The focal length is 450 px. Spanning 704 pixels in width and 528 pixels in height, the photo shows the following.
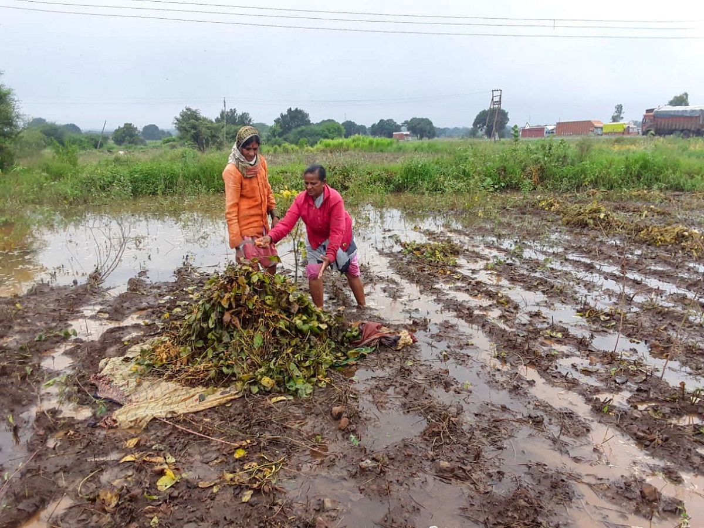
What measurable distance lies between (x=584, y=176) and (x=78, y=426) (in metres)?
12.9

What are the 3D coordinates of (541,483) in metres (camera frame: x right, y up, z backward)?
(1.05, -1.22, -2.53)

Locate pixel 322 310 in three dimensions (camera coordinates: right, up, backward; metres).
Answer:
(-0.27, -0.43, -4.25)

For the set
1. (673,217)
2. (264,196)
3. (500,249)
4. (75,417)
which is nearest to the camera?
(75,417)

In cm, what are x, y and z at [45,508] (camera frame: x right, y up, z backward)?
(-164, -131, -243)

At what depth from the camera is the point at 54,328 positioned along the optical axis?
453 cm

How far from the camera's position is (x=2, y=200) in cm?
989

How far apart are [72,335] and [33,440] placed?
1.68 meters

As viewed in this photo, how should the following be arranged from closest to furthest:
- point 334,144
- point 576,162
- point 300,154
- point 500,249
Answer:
point 500,249, point 576,162, point 300,154, point 334,144

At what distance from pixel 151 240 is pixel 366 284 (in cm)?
453

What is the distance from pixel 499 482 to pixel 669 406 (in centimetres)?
153

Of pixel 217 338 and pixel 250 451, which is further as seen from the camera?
pixel 217 338

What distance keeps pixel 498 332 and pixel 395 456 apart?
2.01m

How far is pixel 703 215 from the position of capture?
909 cm

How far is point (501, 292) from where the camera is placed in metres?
5.36

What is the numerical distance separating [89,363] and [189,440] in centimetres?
153

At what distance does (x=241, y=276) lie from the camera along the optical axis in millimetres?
3738

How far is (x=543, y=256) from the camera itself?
6.76 meters

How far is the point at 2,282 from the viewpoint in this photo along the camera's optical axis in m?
6.00

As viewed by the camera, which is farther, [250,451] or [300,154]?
[300,154]

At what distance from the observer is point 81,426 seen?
3082 mm

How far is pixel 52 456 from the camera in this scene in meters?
2.79

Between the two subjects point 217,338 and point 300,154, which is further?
point 300,154
